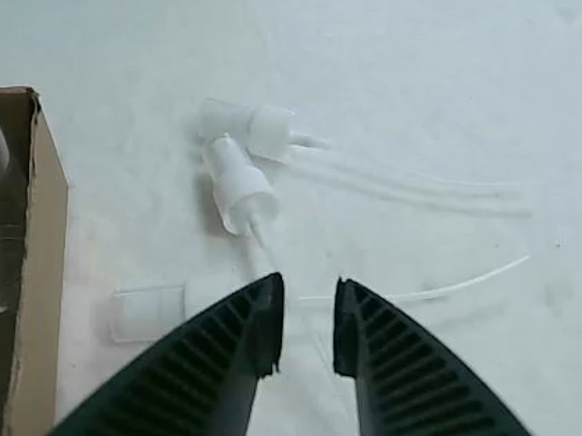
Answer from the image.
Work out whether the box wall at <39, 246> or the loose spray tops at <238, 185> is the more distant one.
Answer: The loose spray tops.
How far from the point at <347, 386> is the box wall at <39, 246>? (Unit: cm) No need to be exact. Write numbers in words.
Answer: Eleven centimetres.
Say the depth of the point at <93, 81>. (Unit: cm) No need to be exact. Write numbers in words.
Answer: Thirty centimetres.
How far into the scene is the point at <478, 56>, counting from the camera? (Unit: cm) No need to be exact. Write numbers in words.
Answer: Thirty-two centimetres.
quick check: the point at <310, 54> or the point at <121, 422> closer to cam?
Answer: The point at <121, 422>.
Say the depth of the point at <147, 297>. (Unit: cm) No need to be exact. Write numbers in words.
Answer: Twenty-three centimetres.
